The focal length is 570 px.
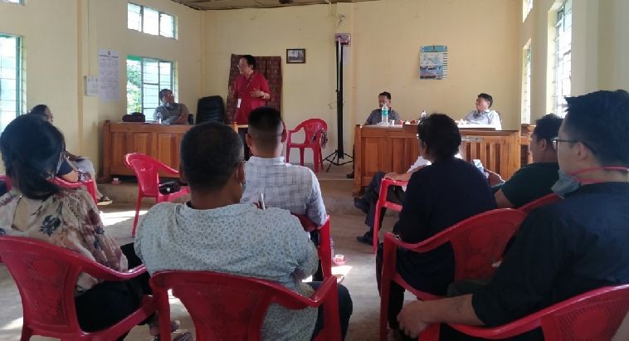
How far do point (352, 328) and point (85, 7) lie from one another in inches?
224

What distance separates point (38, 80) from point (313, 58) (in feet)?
14.5

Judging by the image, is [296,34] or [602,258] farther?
[296,34]

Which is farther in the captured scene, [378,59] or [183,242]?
[378,59]

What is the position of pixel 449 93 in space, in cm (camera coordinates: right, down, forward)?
(211, -121, 889)

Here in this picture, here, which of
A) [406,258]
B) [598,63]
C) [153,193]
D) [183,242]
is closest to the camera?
[183,242]

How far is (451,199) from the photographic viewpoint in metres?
2.23

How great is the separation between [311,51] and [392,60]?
1346 millimetres

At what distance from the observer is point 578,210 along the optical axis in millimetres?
1222

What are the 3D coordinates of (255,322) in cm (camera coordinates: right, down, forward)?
(-15, 37, 140)

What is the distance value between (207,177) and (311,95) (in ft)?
26.5

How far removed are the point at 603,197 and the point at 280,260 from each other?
773mm

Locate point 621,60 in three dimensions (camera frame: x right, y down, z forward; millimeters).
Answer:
(1564, -557, 2893)

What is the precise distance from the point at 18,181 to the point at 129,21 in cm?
671

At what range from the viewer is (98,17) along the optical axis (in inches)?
284

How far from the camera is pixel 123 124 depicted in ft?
23.2

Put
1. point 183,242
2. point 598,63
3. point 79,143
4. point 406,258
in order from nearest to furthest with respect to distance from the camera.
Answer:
1. point 183,242
2. point 406,258
3. point 598,63
4. point 79,143

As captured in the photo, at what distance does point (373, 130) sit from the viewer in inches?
218

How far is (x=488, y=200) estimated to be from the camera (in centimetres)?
228

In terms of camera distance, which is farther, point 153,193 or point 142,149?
point 142,149

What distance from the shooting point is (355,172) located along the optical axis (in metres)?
5.76

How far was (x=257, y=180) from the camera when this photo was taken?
267cm

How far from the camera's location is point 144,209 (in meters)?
6.17
